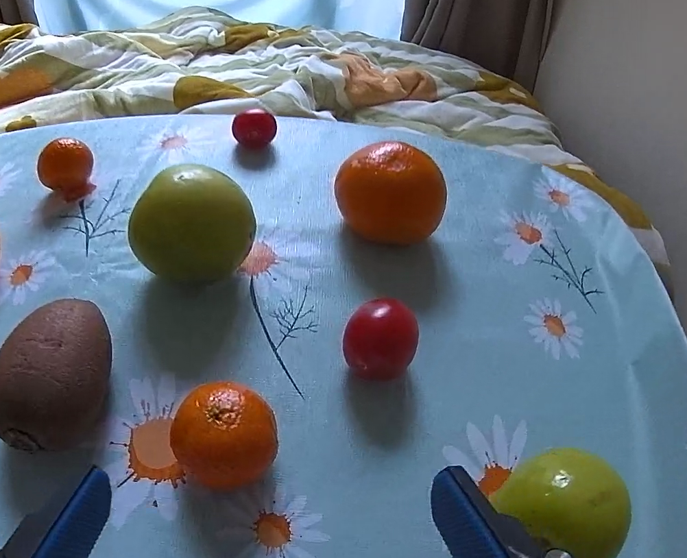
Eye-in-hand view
**The larger green apple located at x=192, y=221: how much farther than the small mandarin located at x=224, y=434?**
The larger green apple located at x=192, y=221 sits 1.8 inches further back.

**If you stretched a string from pixel x=367, y=239 straight to the small mandarin located at x=224, y=434, how long would it be?**
It comes to 5.5 inches.

**How far off is pixel x=286, y=8 from whoever took this picture?**
That's 49.4 inches.

**Less than 100 inches from the camera: is that where pixel x=544, y=86 is?**
yes

**From where this photo was taken, how far away is pixel x=2, y=458?**
It's roughly 4.6 inches from the lens.

**checking depth order, pixel x=155, y=392 or pixel x=85, y=51 nearer the camera?**
Looks like pixel x=155, y=392.

